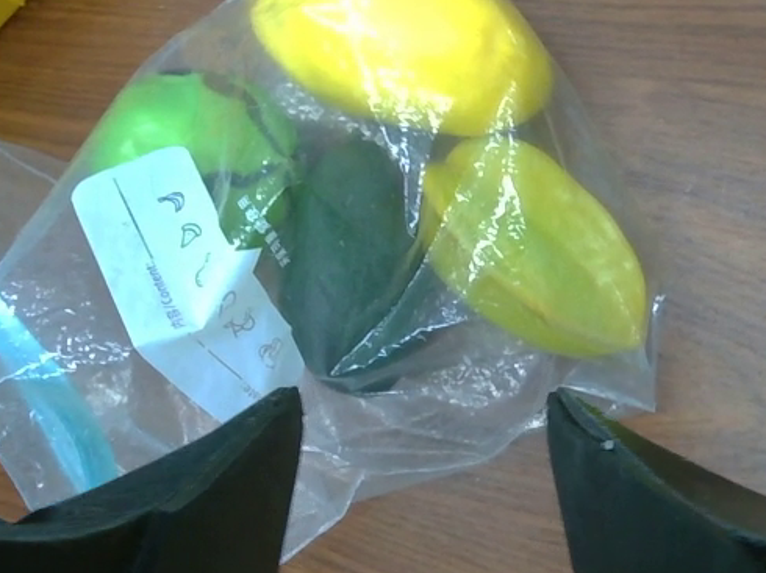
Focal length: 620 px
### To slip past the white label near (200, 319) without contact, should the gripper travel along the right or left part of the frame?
right

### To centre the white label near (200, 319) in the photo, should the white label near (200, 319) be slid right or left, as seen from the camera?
right

